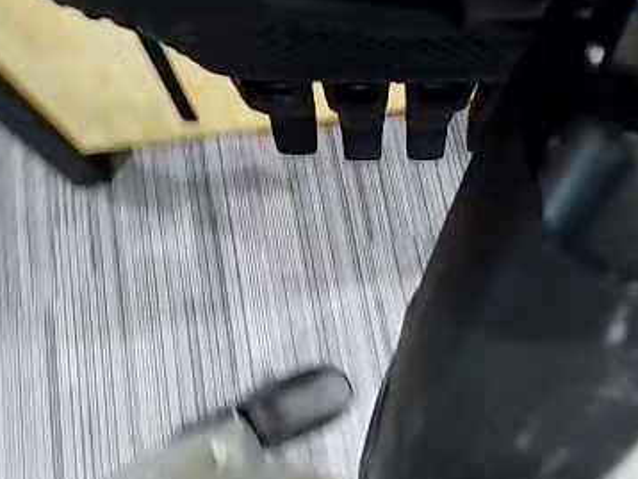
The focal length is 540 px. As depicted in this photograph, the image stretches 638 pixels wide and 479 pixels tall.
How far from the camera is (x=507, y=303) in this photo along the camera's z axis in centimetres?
5.8

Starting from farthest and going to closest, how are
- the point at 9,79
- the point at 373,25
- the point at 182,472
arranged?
the point at 9,79, the point at 182,472, the point at 373,25

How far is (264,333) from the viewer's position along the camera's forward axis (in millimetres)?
643

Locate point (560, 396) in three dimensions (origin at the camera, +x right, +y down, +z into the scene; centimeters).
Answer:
(2.8, 1.8, 5.9)

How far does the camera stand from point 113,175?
2.292 ft

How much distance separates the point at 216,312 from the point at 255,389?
0.324 feet

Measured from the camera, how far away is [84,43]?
43.7 cm

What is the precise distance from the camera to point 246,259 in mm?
667

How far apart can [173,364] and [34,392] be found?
145 mm

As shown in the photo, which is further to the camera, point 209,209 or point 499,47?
point 209,209

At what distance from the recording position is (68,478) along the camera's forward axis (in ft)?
2.021

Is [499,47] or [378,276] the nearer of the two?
[499,47]

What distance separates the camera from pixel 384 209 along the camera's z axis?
26.66 inches

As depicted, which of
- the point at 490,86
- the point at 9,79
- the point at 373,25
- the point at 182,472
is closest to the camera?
the point at 373,25

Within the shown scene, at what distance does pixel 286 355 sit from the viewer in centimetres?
63.6

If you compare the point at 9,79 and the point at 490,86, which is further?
the point at 9,79

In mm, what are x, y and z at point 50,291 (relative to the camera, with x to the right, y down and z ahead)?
(-297, 58, 665)

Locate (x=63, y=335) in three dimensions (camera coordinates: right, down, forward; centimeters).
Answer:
(-27.8, 10.7, 65.2)

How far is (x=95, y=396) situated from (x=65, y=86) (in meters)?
0.333

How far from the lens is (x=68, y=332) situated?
0.652m

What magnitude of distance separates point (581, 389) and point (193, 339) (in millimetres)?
618

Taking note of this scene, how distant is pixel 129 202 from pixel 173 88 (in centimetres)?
21.3

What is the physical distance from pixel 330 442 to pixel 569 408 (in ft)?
1.931
